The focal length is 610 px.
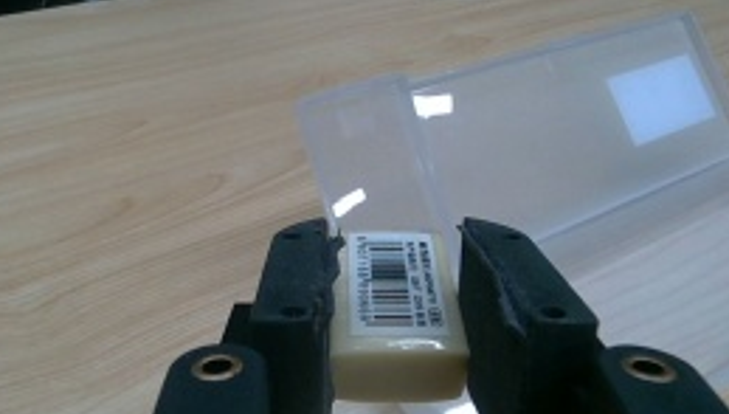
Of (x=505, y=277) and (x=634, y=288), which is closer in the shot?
(x=505, y=277)

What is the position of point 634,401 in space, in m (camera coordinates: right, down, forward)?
(0.028, 0.020, 0.065)

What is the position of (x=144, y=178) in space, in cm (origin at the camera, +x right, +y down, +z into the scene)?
(-10.0, -1.3, 27.4)

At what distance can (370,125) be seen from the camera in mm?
203

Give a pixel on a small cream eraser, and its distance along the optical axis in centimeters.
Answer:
[395,356], 8.9 centimeters

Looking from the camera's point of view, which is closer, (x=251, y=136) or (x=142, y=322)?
(x=142, y=322)

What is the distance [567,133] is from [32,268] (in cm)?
21.6

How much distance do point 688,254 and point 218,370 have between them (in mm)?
241

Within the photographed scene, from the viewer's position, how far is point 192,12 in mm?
421

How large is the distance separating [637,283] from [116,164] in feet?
0.756

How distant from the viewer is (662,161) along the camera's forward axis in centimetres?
27.1

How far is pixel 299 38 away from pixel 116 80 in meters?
0.119

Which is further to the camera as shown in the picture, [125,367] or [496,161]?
[496,161]

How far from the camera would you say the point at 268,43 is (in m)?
0.388

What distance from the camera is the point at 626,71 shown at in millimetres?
272

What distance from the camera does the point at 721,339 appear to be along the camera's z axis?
22.3 cm

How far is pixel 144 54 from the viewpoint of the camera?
36.8 cm

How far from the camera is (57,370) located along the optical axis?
0.630 feet
